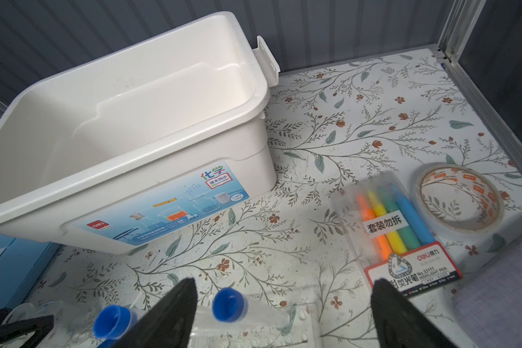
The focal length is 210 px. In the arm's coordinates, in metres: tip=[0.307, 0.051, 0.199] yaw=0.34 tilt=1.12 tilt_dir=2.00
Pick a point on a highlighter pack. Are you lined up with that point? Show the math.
Highlighter pack: pixel (394, 244)
Going straight down, the gripper lands at: (311, 319)
Offset right in the image ≈ 0.105 m
Offset up in the image ≈ 0.068 m
Image right, in the arm's axes = (cos(yaw), sin(yaw)) = (cos(0.34), sin(0.34)) = (0.943, 0.333)
Image up, in the arm's axes = (-sin(yaw), cos(yaw)) = (-0.333, 0.943)
Move = offset right × image right + offset up × image up = 0.105 × (0.943, 0.333) + 0.068 × (-0.333, 0.943) = (0.076, 0.099) m
Goal = tip + move = (0.307, 0.051) + (0.076, 0.099) = (0.383, 0.150) m
Length of the move = √(0.076² + 0.099²) = 0.125 m
Lined up (within 0.02 m)? 0.125 ≥ 0.02, so no
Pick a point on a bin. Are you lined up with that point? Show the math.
Bin: pixel (140, 131)
Going straight down, the gripper lands at: (311, 319)
Offset right in the image ≈ -0.287 m
Offset up in the image ≈ 0.272 m
Image right, in the arm's axes = (cos(yaw), sin(yaw)) = (cos(0.34), sin(0.34)) = (0.943, 0.333)
Image up, in the arm's axes = (-sin(yaw), cos(yaw)) = (-0.333, 0.943)
Move = offset right × image right + offset up × image up = -0.287 × (0.943, 0.333) + 0.272 × (-0.333, 0.943) = (-0.361, 0.161) m
Goal = tip + move = (0.307, 0.051) + (-0.361, 0.161) = (-0.054, 0.212) m
Length of the move = √((-0.361)² + 0.161²) = 0.395 m
Lined up (within 0.02 m)? 0.395 ≥ 0.02, so no
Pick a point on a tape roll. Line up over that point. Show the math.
Tape roll: pixel (459, 204)
Going straight down, the gripper lands at: (311, 319)
Offset right in the image ≈ 0.202 m
Offset up in the image ≈ 0.114 m
Image right, in the arm's axes = (cos(yaw), sin(yaw)) = (cos(0.34), sin(0.34)) = (0.943, 0.333)
Image up, in the arm's axes = (-sin(yaw), cos(yaw)) = (-0.333, 0.943)
Move = offset right × image right + offset up × image up = 0.202 × (0.943, 0.333) + 0.114 × (-0.333, 0.943) = (0.153, 0.175) m
Goal = tip + move = (0.307, 0.051) + (0.153, 0.175) = (0.460, 0.226) m
Length of the move = √(0.153² + 0.175²) = 0.232 m
Lined up before moving (within 0.02 m)? 0.232 ≥ 0.02, so no
